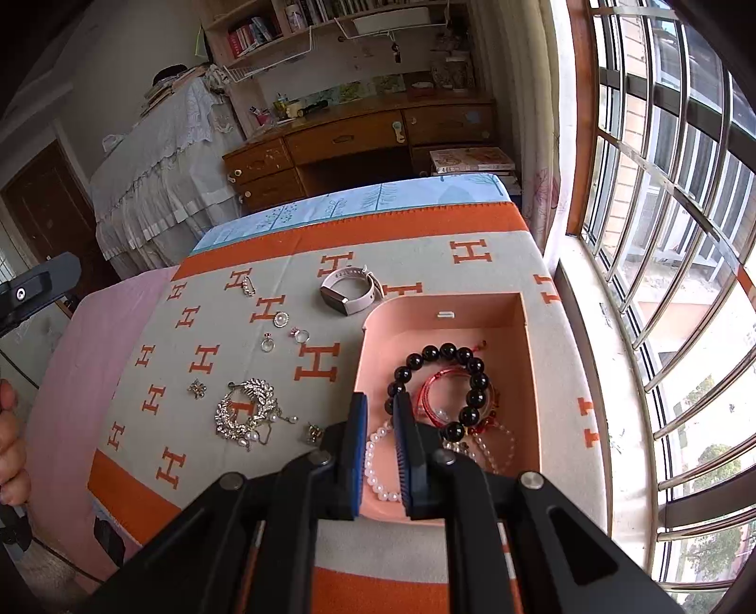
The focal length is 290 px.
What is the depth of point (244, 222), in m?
0.571
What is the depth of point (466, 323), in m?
0.260
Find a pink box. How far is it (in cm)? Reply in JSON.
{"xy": [402, 325], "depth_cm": 27.2}
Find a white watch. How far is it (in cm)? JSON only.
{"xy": [337, 301], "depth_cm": 30.8}
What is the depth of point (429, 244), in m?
0.361
